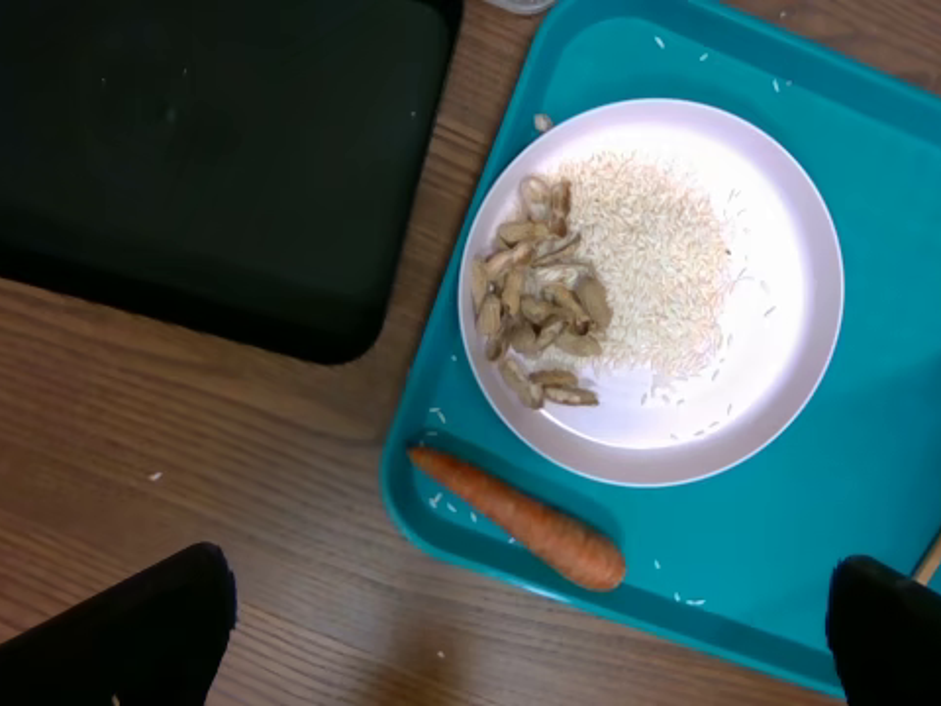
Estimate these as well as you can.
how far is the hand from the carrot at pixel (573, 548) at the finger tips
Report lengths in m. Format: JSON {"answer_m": 0.234}
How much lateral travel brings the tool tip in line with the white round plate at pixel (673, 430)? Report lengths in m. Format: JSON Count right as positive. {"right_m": 0.074}
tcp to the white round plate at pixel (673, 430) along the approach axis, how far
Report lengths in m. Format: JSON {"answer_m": 0.212}
